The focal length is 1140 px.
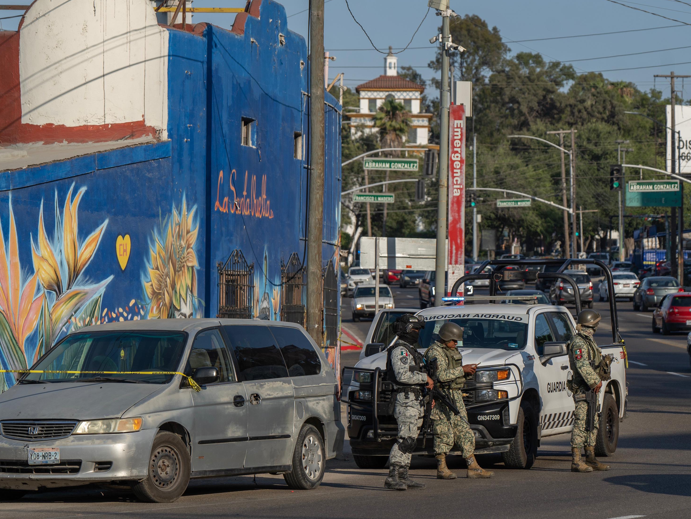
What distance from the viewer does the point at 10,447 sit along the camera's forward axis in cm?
1011

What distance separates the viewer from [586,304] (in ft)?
88.0

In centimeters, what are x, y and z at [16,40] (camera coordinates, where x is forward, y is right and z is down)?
(1967, -566, -376)

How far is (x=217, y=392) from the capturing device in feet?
36.3

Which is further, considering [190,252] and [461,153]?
[461,153]

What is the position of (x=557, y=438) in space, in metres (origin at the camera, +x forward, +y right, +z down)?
(17.90, 3.31, 2.80)

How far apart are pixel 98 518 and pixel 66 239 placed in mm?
7116

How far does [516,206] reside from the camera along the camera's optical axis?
238ft

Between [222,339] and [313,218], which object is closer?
[222,339]

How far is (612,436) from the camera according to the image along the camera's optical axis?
1489cm

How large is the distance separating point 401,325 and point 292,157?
13428 millimetres

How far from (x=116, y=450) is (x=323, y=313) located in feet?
49.4

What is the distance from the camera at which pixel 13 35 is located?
64.7 ft

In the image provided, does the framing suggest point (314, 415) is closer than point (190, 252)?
Yes

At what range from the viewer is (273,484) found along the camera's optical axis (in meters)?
12.7

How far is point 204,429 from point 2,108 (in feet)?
35.6

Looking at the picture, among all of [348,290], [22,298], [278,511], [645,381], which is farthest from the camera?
[348,290]

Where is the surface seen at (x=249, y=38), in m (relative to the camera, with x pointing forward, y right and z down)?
(22.11, -1.86, -4.26)

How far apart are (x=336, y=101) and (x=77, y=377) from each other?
20.6 m

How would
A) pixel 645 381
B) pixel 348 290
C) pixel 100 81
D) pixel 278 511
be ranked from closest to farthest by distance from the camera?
1. pixel 278 511
2. pixel 100 81
3. pixel 645 381
4. pixel 348 290

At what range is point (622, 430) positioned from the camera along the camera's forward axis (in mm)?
18504

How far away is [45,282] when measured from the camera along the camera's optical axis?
51.4ft

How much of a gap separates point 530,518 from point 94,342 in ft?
15.2
